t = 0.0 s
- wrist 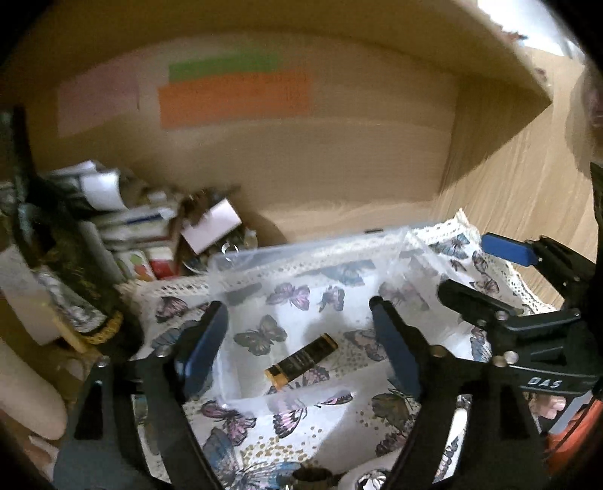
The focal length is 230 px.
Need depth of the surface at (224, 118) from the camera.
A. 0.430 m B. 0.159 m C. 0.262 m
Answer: C
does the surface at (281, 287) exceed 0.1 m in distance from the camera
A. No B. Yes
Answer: B
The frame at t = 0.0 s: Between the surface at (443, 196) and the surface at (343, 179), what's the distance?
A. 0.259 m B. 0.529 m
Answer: A
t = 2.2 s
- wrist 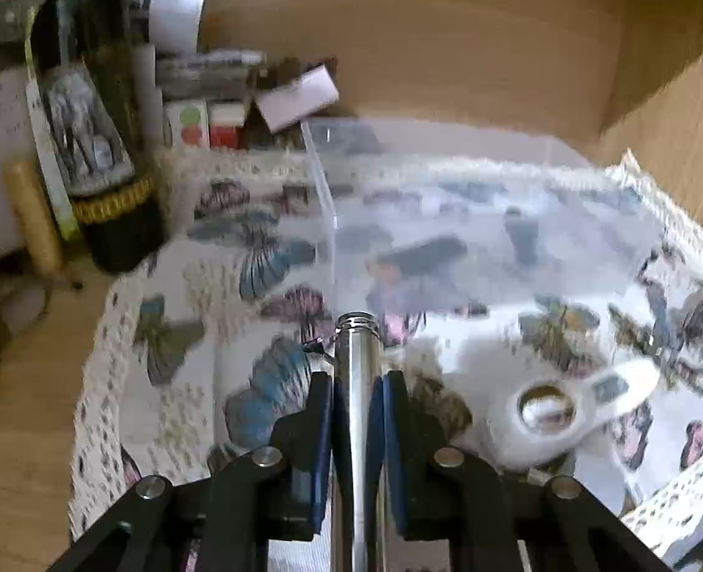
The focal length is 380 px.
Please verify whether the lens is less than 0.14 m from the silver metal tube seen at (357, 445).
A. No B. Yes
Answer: B
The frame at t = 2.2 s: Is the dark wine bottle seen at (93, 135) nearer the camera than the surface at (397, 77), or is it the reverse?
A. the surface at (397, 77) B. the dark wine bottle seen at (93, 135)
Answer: B
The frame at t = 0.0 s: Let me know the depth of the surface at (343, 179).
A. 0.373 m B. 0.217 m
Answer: A
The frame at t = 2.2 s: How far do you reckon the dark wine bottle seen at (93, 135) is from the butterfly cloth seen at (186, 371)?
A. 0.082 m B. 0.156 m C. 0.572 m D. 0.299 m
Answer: B
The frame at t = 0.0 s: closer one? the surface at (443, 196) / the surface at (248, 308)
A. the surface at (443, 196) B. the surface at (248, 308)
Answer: B
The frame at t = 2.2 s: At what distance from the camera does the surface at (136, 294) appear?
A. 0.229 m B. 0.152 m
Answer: A
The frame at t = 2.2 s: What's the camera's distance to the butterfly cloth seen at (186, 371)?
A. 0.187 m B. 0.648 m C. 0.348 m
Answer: A
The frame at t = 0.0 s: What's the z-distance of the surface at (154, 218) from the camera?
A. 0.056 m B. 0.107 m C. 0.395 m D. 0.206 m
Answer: D
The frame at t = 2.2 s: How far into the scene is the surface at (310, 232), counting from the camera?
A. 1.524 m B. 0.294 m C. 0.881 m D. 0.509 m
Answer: B
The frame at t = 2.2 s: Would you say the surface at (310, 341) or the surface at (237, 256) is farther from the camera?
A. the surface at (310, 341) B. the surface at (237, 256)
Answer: B
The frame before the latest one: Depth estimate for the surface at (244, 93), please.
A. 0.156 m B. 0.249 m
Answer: B
